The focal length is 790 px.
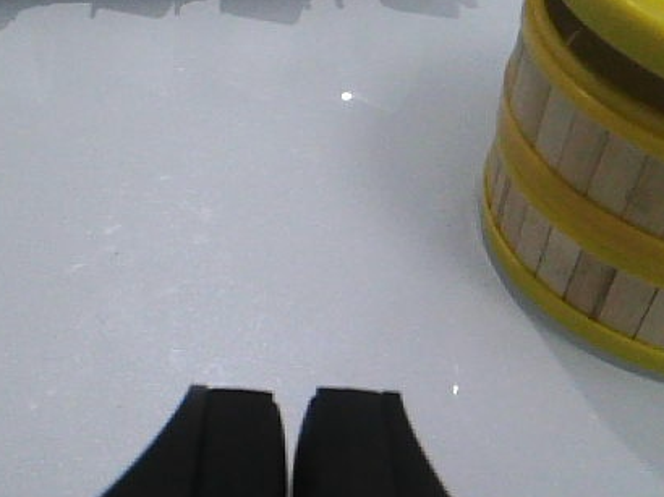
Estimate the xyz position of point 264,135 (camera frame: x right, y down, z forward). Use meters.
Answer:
(-0.042, -0.071, 0.495)

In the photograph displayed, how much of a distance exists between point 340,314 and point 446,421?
7.6 cm

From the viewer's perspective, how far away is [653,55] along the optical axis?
0.30 metres

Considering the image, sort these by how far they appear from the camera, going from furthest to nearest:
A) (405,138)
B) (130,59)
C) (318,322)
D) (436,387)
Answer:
1. (130,59)
2. (405,138)
3. (318,322)
4. (436,387)

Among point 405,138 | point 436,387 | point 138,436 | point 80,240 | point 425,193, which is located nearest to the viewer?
point 138,436

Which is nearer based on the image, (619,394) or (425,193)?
(619,394)

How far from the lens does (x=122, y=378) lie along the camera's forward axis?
36.5cm

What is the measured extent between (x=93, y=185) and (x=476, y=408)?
0.818 feet

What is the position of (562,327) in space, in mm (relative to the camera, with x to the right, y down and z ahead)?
(113, 39, 395)

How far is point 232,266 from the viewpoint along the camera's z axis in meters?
0.42

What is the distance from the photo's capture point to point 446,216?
44.8 centimetres

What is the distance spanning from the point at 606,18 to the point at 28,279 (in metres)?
0.29

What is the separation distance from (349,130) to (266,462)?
0.42m

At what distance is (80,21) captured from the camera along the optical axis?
57.9 cm

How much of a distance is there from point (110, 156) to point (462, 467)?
0.28 metres

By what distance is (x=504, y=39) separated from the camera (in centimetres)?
57.6

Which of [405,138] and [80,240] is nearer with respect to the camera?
[80,240]

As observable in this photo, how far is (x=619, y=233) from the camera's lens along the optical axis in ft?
1.12

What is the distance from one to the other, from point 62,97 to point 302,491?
473 mm

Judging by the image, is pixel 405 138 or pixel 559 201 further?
pixel 405 138

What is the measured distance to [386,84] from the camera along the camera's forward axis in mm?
535

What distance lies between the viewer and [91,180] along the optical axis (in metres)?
0.46

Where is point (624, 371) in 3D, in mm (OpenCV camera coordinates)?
(136, 58, 379)
